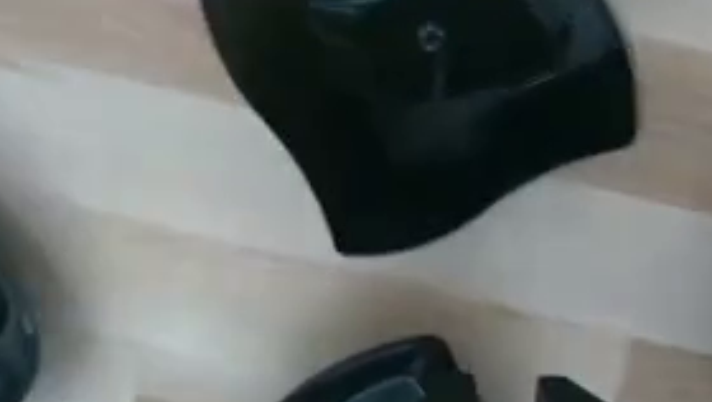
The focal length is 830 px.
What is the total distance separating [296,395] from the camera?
0.254 meters

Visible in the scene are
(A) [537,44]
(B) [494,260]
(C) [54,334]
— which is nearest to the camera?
(A) [537,44]

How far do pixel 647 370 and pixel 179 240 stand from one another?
0.495 ft

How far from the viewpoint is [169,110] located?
0.255m

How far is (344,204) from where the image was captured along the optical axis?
22.7 cm

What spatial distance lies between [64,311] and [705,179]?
206 millimetres

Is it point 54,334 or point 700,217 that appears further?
point 54,334

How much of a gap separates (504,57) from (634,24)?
4.1cm

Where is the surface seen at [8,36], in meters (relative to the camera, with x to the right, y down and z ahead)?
(-0.102, -0.048, 0.259)

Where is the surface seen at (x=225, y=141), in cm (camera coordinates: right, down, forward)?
(-3.8, -1.7, 25.4)

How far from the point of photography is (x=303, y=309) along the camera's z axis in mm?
264

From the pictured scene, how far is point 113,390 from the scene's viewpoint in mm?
287

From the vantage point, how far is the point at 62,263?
27.7 centimetres

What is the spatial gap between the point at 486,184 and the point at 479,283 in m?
0.040

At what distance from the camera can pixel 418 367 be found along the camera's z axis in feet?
0.816

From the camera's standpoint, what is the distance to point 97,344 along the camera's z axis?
11.13 inches

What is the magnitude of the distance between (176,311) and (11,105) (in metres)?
0.080

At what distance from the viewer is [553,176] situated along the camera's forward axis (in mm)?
237

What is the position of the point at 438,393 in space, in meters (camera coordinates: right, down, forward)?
(0.010, 0.023, 0.098)

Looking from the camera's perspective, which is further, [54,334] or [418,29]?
[54,334]

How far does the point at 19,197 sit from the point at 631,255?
19.1 cm

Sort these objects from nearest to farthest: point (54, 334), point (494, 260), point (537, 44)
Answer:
point (537, 44)
point (494, 260)
point (54, 334)

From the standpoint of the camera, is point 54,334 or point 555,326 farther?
point 54,334
